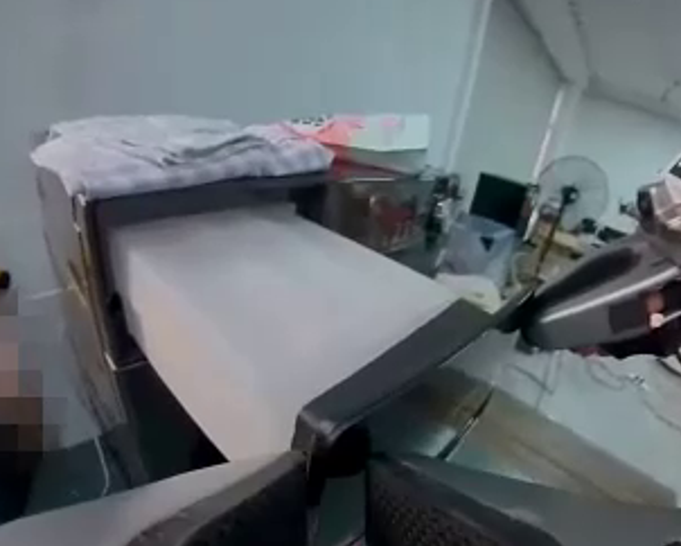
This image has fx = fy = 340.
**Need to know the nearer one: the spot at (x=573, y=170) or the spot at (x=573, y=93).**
The spot at (x=573, y=170).

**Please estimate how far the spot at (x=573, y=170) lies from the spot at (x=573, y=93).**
2.13 m.

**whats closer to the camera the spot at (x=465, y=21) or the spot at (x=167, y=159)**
The spot at (x=167, y=159).

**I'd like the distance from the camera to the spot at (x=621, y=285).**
0.18 m.

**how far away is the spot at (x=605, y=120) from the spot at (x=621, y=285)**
5.56 m.

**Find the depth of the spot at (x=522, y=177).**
3.76 m.

